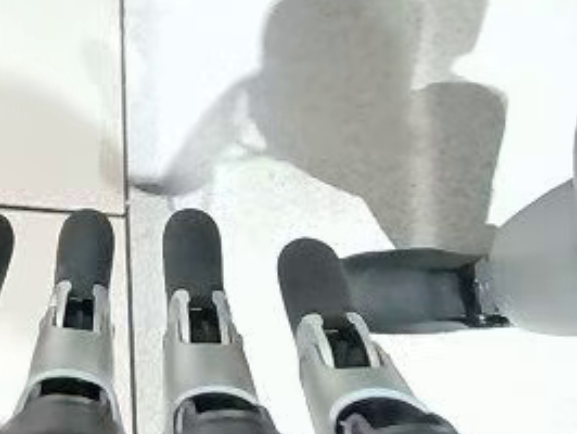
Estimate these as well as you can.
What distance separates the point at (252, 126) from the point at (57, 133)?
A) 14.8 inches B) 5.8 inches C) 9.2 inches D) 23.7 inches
C
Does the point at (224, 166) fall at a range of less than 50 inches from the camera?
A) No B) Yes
B
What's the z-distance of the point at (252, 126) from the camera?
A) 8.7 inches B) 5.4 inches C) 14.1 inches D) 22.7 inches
D
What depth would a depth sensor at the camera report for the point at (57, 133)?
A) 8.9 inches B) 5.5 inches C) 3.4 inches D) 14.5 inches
D
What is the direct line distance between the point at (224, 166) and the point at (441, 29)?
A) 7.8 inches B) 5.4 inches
A
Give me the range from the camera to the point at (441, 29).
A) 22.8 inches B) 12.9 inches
A
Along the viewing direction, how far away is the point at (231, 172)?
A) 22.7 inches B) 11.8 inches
A
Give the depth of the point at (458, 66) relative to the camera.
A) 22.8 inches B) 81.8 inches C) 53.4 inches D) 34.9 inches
A
